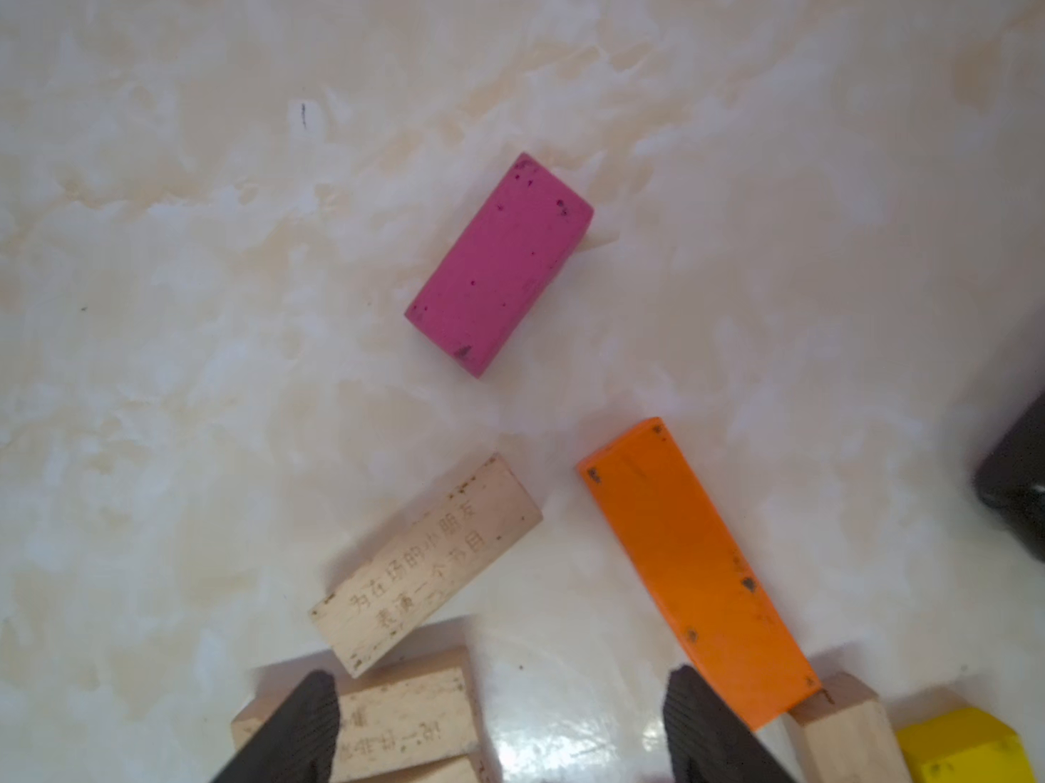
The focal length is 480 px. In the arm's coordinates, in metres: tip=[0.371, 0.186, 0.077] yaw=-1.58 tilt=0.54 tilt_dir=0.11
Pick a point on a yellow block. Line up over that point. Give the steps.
Yellow block: pixel (962, 751)
Going straight down, the gripper lands at: (510, 601)
Gap right in the picture ≈ 0.132 m
Gap up in the picture ≈ -0.034 m
Picture right, in the arm's axes = (cos(yaw), sin(yaw)) = (cos(-1.58), sin(-1.58)) = (-0.009, -1.000)
Picture up, in the arm's axes = (-sin(yaw), cos(yaw)) = (1.000, -0.009)
Move = gap right × picture right + gap up × picture up = 0.132 × (-0.009, -1.000) + (-0.034) × (1.000, -0.009) = (-0.035, -0.132) m
New position = tip + move = (0.371, 0.186) + (-0.035, -0.132) = (0.336, 0.054) m
Length of the move = √((-0.035)² + (-0.132)²) = 0.137 m
Already lined up (within 0.02 m)? 0.137 ≥ 0.02, so no
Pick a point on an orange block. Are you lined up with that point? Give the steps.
Orange block: pixel (701, 581)
Going straight down, the gripper lands at: (510, 601)
Gap right in the picture ≈ 0.057 m
Gap up in the picture ≈ 0.011 m
Picture right, in the arm's axes = (cos(yaw), sin(yaw)) = (cos(-1.58), sin(-1.58)) = (-0.009, -1.000)
Picture up, in the arm's axes = (-sin(yaw), cos(yaw)) = (1.000, -0.009)
Move = gap right × picture right + gap up × picture up = 0.057 × (-0.009, -1.000) + 0.011 × (1.000, -0.009) = (0.010, -0.057) m
New position = tip + move = (0.371, 0.186) + (0.010, -0.057) = (0.381, 0.129) m
Length of the move = √(0.010² + (-0.057)²) = 0.058 m
Lined up (within 0.02 m)? 0.058 ≥ 0.02, so no
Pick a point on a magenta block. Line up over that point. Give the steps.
Magenta block: pixel (520, 237)
Going straight down, the gripper lands at: (510, 601)
Gap right in the picture ≈ 0.003 m
Gap up in the picture ≈ 0.107 m
Picture right, in the arm's axes = (cos(yaw), sin(yaw)) = (cos(-1.58), sin(-1.58)) = (-0.009, -1.000)
Picture up, in the arm's axes = (-sin(yaw), cos(yaw)) = (1.000, -0.009)
Move = gap right × picture right + gap up × picture up = 0.003 × (-0.009, -1.000) + 0.107 × (1.000, -0.009) = (0.107, -0.004) m
New position = tip + move = (0.371, 0.186) + (0.107, -0.004) = (0.478, 0.182) m
Length of the move = √(0.107² + (-0.004)²) = 0.107 m
Already lined up (within 0.02 m)? 0.107 ≥ 0.02, so no
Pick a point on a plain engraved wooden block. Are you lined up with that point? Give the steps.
Plain engraved wooden block: pixel (472, 525)
Going straight down, the gripper lands at: (510, 601)
Gap right in the picture ≈ -0.011 m
Gap up in the picture ≈ 0.025 m
Picture right, in the arm's axes = (cos(yaw), sin(yaw)) = (cos(-1.58), sin(-1.58)) = (-0.009, -1.000)
Picture up, in the arm's axes = (-sin(yaw), cos(yaw)) = (1.000, -0.009)
Move = gap right × picture right + gap up × picture up = -0.011 × (-0.009, -1.000) + 0.025 × (1.000, -0.009) = (0.025, 0.011) m
New position = tip + move = (0.371, 0.186) + (0.025, 0.011) = (0.396, 0.197) m
Length of the move = √(0.025² + 0.011²) = 0.027 m
Lined up (within 0.02 m)? 0.027 ≥ 0.02, so no
